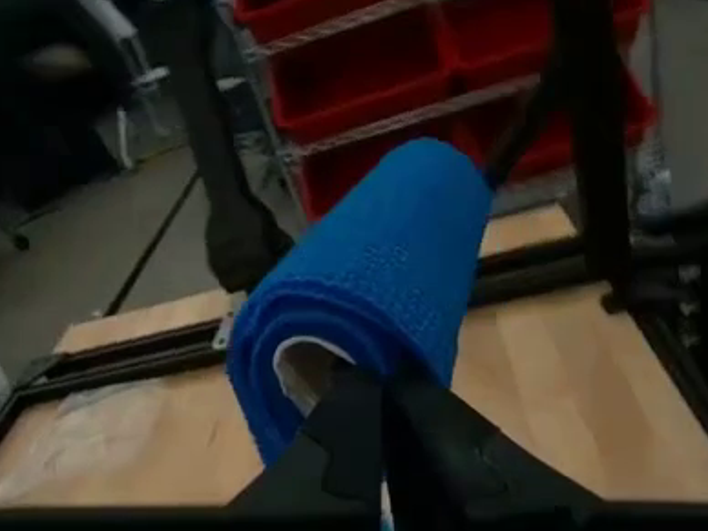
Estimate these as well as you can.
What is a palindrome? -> It is a word or phrase that reads the same forwards and backwards.
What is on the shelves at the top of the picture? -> Red plastic bins
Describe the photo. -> A dark gripper is at a rolled-up blue material with a pale core, above a wooden tabletop with black rails, with red bins on a wire rack behind.
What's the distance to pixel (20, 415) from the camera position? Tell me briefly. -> Approximately 71.7 centimeters.
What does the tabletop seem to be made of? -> Light-coloured wood
